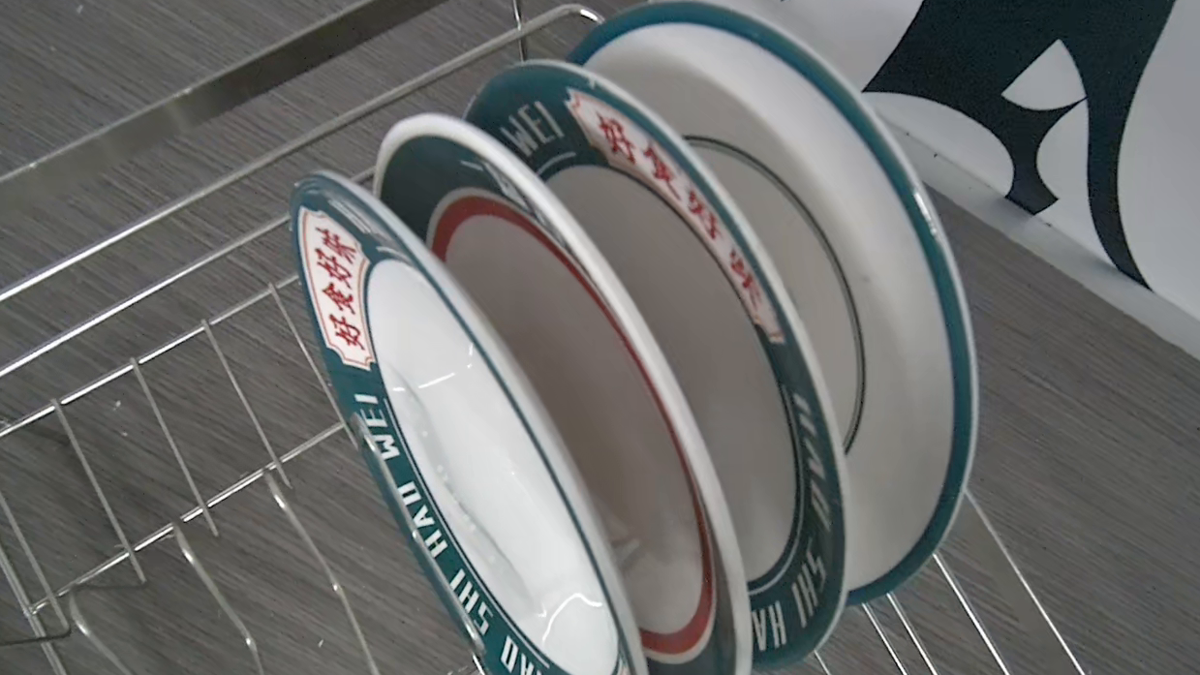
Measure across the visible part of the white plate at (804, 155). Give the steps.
Actual size ~ 13.4 cm
Edges: (685, 2), (952, 517)
Apparent size = sqrt((952 - 685)**2 + (517 - 2)**2) = 580 px
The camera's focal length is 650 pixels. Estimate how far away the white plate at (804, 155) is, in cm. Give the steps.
Distance from the camera = focal length * actual size / apparent size = 650 * 13.4 / 580 = 15.0 cm
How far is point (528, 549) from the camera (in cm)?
20.3
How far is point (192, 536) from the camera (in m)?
0.278
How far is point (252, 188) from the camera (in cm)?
30.1
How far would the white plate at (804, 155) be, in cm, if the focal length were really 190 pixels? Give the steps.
Distance from the camera = focal length * actual size / apparent size = 190 * 13.4 / 580 = 4.4 cm
